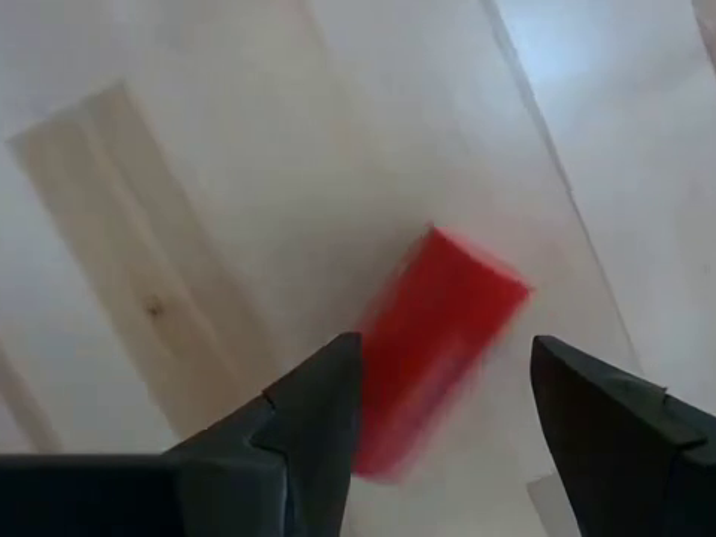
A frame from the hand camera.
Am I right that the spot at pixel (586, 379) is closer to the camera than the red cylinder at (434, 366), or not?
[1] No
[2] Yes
2
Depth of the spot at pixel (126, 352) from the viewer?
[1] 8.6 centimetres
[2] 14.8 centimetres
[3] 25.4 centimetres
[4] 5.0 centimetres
2
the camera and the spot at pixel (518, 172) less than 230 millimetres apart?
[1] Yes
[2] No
1
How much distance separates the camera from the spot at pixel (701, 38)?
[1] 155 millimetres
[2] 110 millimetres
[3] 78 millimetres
2
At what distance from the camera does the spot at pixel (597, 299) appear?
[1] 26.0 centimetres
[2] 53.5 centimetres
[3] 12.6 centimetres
3
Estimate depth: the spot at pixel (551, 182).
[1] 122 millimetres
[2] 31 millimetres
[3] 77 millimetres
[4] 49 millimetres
1
